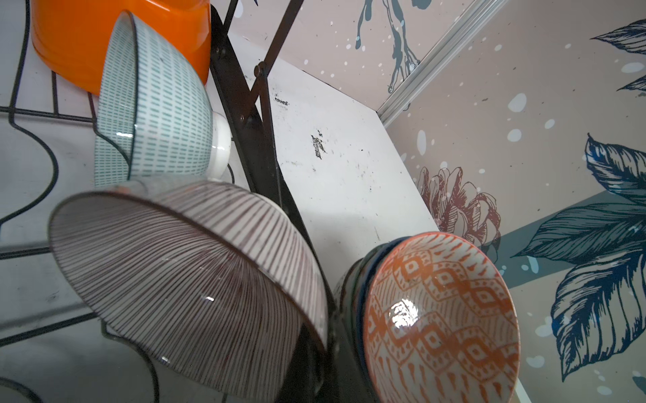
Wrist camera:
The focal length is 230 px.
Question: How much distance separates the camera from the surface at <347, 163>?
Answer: 0.397 meters

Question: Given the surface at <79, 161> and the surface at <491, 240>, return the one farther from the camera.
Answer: The surface at <491, 240>

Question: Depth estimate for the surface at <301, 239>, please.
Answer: 0.094 meters

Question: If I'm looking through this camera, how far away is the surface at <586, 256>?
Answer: 0.368 meters

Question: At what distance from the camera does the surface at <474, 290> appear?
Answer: 0.179 meters

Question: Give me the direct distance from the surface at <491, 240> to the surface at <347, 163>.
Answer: 0.346 meters

